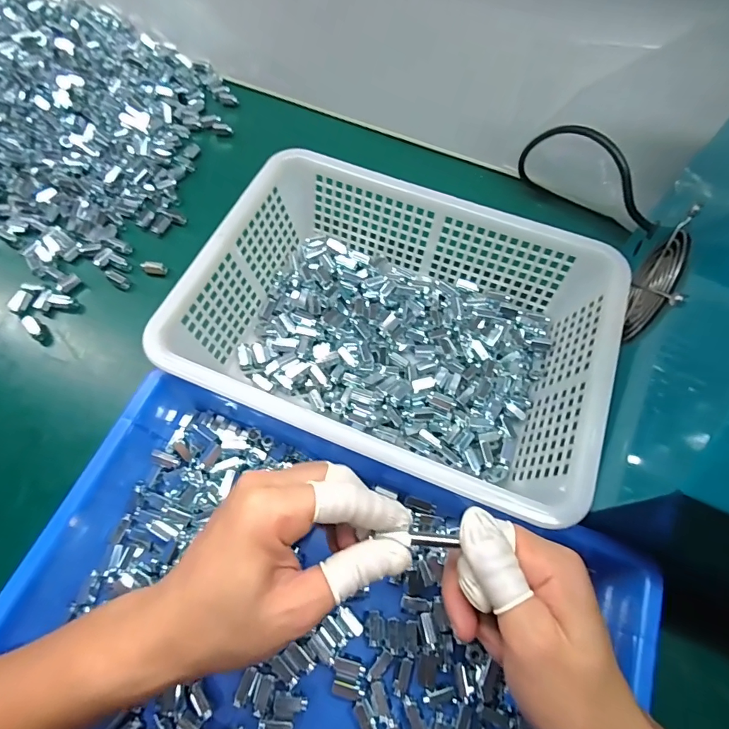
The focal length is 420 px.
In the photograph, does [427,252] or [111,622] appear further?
[427,252]

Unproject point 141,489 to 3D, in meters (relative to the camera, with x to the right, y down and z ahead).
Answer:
(-0.168, 0.095, 0.321)

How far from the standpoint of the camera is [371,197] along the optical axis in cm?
38.5

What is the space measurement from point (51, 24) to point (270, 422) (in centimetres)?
57.4

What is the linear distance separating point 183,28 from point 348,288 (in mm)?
423

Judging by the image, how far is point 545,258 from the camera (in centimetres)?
36.4

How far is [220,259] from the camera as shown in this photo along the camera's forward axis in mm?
340

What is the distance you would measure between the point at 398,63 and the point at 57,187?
405 millimetres

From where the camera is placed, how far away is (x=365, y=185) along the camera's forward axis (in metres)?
0.38

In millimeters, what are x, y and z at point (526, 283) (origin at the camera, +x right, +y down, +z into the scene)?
(148, -74, 389)

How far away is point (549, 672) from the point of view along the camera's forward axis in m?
0.18

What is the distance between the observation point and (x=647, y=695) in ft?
0.78

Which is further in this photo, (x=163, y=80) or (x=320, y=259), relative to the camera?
(x=163, y=80)

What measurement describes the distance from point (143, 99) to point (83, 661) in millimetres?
566

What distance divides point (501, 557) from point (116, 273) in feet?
1.37

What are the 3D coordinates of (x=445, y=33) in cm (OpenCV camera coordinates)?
(8.9, -36.4, 46.6)

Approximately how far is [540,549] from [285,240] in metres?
0.34

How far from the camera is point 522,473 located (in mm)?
328

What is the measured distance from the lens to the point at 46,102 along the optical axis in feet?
1.60

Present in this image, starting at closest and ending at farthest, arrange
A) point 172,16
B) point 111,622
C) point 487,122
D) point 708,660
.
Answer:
point 111,622, point 708,660, point 487,122, point 172,16

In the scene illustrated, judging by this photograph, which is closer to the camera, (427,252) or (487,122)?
(427,252)

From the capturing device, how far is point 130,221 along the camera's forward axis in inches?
17.57

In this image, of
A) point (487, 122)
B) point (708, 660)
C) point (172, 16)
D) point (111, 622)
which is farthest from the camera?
point (172, 16)
